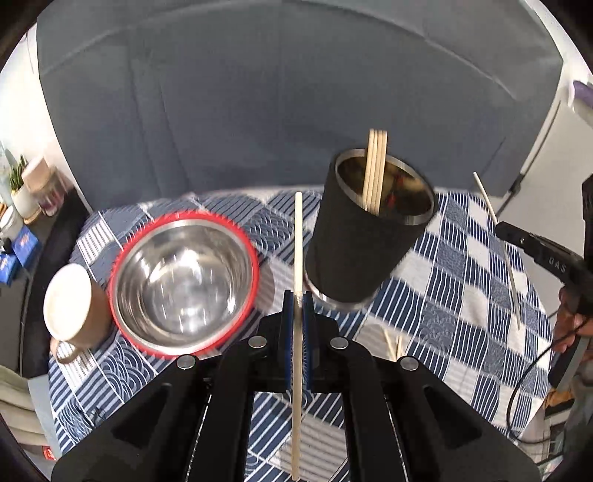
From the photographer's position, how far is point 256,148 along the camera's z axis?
0.325 meters

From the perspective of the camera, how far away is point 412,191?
21.5cm

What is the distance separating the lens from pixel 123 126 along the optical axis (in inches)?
9.11

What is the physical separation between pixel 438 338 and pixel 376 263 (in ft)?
0.611

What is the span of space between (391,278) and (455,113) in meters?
0.337

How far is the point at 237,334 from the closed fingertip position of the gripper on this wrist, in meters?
0.152

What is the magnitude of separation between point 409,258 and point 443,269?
2.88 inches

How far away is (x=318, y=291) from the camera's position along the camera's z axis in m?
0.279

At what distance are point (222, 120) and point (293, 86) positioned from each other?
108 mm

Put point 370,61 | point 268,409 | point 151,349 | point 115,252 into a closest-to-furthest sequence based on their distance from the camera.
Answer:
point 151,349 → point 268,409 → point 370,61 → point 115,252

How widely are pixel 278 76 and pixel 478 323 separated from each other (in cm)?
48.2

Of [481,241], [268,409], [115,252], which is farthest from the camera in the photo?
[481,241]

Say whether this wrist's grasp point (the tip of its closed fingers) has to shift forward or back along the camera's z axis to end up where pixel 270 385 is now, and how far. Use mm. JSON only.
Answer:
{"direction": "back", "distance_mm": 65}

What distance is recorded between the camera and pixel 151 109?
0.229 m

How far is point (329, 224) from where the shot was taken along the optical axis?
0.203 meters

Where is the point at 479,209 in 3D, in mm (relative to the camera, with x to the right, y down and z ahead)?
(498, -87, 462)

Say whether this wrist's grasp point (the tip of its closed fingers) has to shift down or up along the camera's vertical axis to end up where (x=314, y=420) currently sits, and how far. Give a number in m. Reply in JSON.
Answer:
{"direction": "down", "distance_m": 0.159}

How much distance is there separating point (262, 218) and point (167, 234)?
0.493ft

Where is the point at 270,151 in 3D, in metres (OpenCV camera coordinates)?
(-0.038, -0.139, 0.335)

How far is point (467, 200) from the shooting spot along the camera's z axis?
470 millimetres

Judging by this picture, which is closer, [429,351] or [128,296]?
[128,296]

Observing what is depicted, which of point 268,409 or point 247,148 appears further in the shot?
point 247,148

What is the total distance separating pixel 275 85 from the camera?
0.249 meters

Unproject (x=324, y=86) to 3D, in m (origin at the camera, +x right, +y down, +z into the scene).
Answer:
(0.040, -0.212, 0.258)

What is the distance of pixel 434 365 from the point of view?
0.232m

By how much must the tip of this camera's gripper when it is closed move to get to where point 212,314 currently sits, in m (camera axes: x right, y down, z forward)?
(-0.095, 0.049, 0.112)

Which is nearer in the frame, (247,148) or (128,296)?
(128,296)
